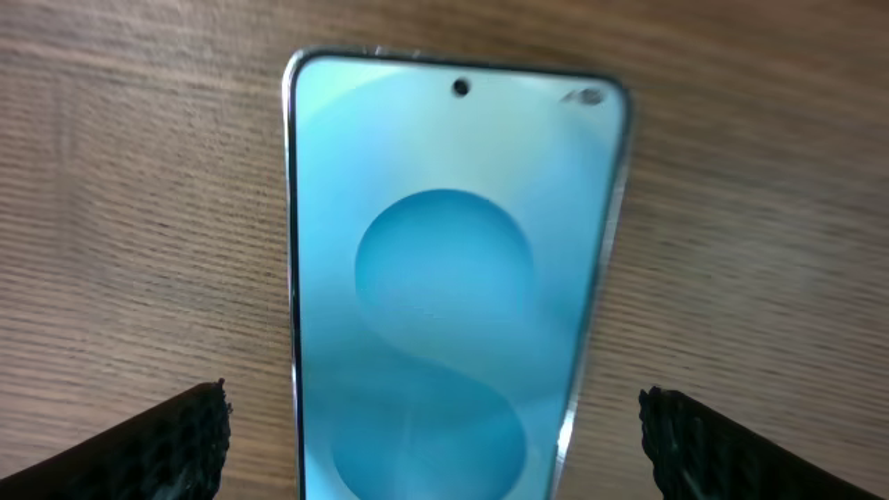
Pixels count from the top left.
Question: How far ahead of your fingertips is the phone at (452,264), counting only the way the gripper faces? Round it.
Answer: About 2 centimetres.

